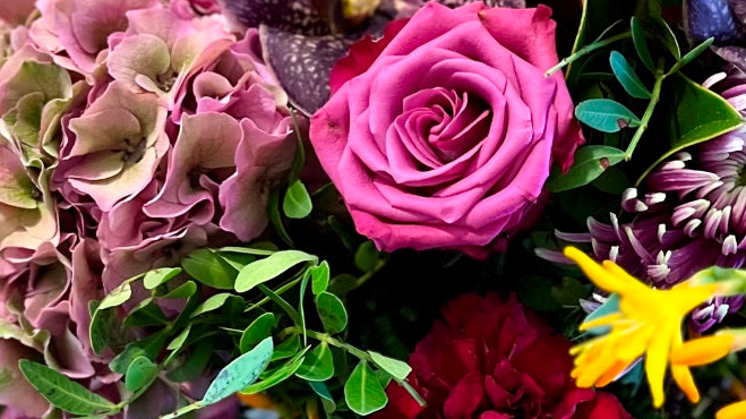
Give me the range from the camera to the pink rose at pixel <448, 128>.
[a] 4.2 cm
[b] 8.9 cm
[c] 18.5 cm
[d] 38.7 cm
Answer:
[d]
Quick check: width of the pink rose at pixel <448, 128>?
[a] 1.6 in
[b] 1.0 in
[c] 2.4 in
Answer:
[c]
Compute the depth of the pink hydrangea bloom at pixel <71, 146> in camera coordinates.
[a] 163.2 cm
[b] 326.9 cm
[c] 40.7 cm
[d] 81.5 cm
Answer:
[c]
